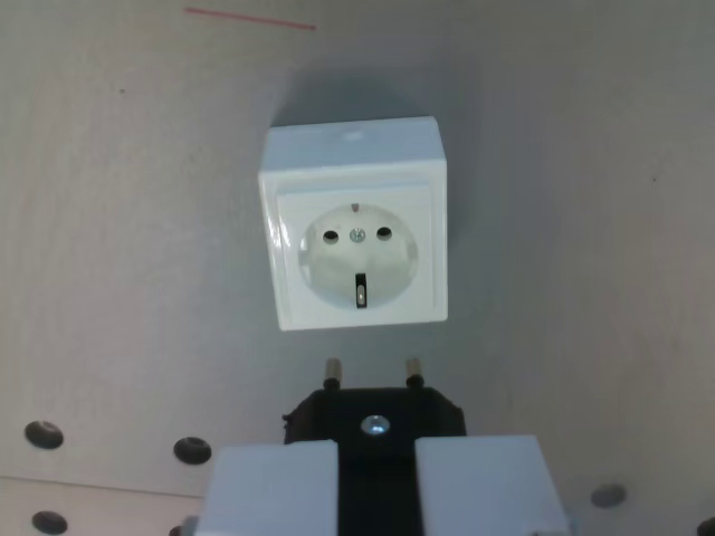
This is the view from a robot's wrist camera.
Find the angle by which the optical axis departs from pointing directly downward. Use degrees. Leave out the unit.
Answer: 27
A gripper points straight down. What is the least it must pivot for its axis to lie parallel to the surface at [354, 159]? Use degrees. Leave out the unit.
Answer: 6
